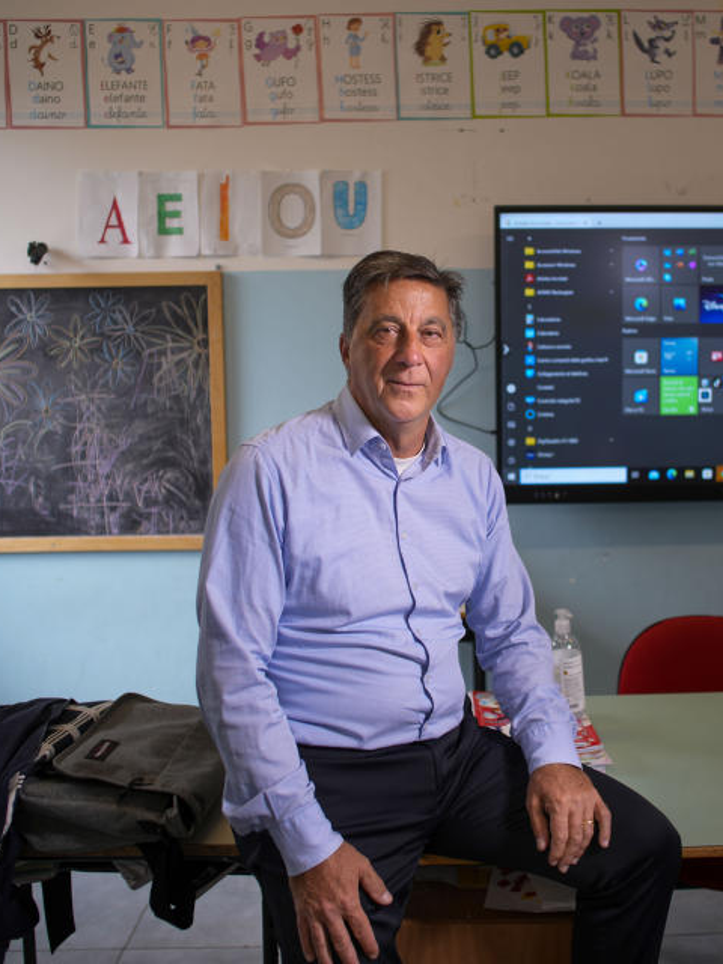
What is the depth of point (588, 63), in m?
2.852
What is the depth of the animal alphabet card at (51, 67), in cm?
283.6
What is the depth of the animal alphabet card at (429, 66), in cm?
284.6
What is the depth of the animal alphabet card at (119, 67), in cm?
283.6
